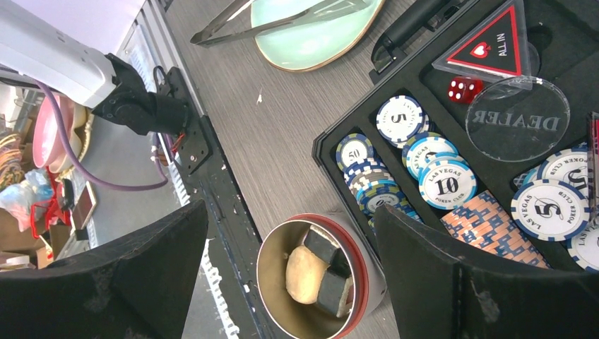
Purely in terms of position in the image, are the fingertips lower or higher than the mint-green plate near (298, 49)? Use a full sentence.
In the image, the fingertips appear lower than the mint-green plate near (298, 49).
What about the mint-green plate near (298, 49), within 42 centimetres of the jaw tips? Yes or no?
yes
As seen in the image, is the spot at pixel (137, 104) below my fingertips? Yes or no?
No.
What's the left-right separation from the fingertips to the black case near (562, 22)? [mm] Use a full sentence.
Measured sideways from the fingers, the position of the black case near (562, 22) is 182 millimetres to the right.
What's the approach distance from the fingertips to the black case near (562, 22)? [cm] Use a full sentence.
The remaining forward travel before the fingers are even with the black case near (562, 22) is 12.5 centimetres.
